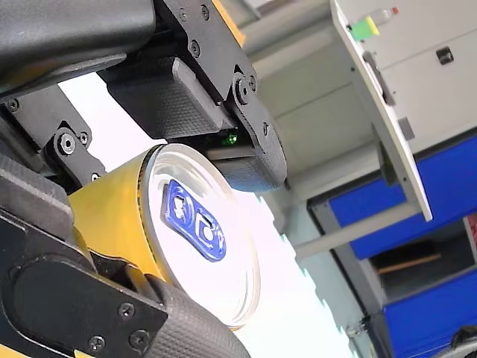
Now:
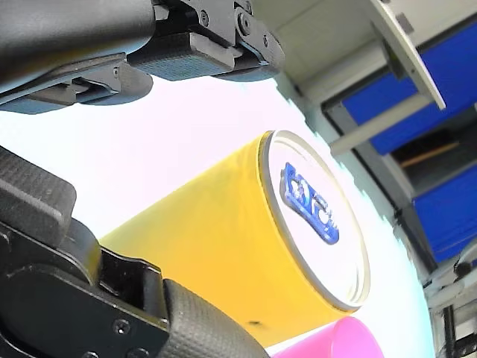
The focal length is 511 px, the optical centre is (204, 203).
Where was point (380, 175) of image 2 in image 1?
[355, 279]
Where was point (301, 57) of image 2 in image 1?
[295, 150]
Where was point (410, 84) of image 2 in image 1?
[400, 192]
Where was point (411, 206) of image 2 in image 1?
[381, 312]
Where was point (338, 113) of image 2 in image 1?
[323, 212]
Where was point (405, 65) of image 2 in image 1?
[397, 172]
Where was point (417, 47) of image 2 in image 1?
[414, 154]
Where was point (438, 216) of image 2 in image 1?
[407, 326]
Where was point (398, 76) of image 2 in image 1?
[389, 182]
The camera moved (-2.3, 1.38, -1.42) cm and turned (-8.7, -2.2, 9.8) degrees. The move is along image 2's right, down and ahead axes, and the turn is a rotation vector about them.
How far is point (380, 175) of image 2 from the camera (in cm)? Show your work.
Same point in image 1: (355, 279)
Lens distortion: too large to triangulate
Depth by eye ≈ 297.0 cm
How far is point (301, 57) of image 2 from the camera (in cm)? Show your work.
Same point in image 1: (295, 150)
Lens distortion: too large to triangulate
Depth by eye ≈ 245.8 cm
